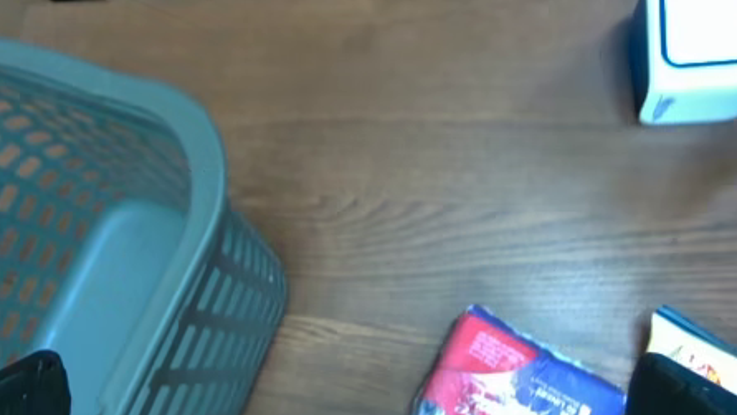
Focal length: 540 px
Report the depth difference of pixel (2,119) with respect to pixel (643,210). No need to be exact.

-9 centimeters

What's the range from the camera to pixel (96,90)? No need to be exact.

29 centimeters

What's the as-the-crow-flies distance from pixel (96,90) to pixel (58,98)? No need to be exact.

5 centimeters

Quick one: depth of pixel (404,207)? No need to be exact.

54 centimeters

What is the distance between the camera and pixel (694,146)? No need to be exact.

50 centimeters

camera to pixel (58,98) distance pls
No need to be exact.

33 centimeters

